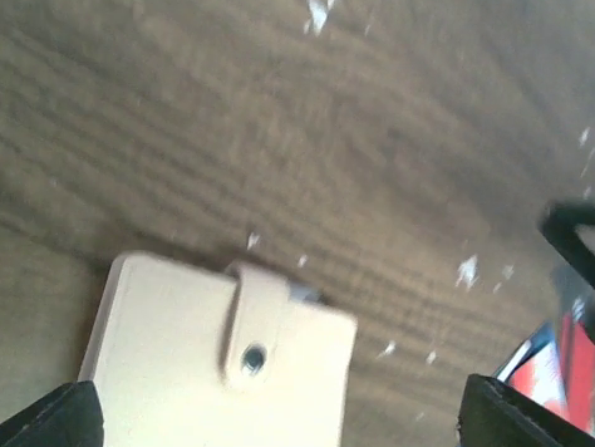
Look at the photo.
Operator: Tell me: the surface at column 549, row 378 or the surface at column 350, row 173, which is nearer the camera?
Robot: The surface at column 350, row 173.
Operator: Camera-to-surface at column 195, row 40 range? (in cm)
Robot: 19.1 cm.
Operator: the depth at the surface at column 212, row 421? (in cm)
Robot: 16.2 cm.
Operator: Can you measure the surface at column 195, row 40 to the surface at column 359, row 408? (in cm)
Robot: 17.5 cm.
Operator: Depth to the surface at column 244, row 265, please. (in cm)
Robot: 18.2 cm.
